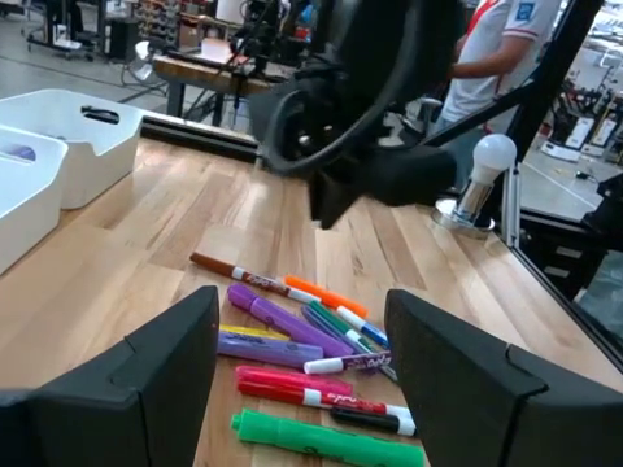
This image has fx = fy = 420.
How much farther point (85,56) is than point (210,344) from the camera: 4554 mm.
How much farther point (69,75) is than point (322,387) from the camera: 3808 mm.
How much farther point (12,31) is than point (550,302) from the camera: 4183 mm.
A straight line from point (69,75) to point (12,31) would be 1523 mm long.
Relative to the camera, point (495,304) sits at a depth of 509 mm.
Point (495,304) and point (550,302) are 96 mm apart.
